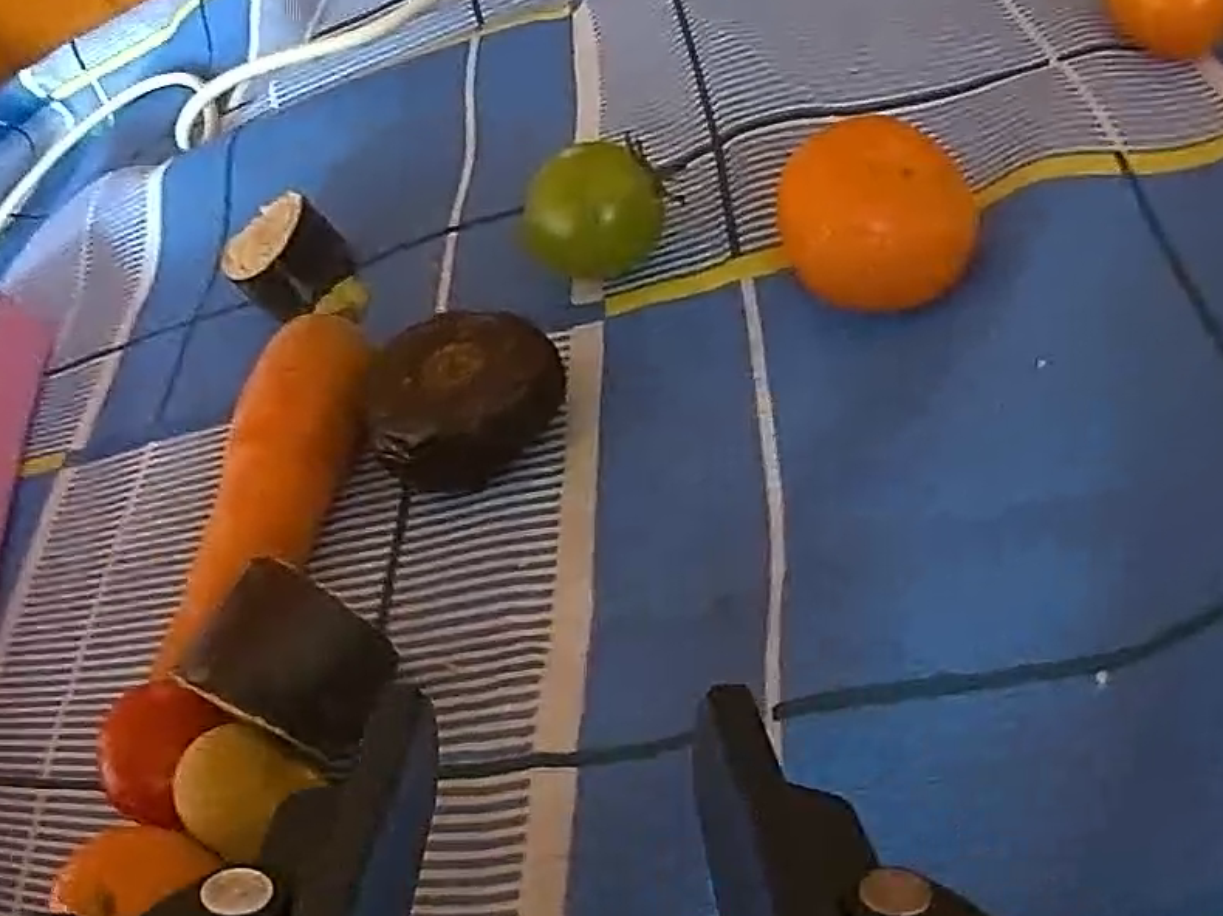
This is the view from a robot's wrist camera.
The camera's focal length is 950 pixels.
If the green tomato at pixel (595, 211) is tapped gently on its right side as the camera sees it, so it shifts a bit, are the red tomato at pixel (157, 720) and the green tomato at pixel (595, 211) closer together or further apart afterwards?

closer together

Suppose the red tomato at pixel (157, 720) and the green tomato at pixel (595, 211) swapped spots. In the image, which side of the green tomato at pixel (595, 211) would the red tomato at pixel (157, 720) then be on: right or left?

right

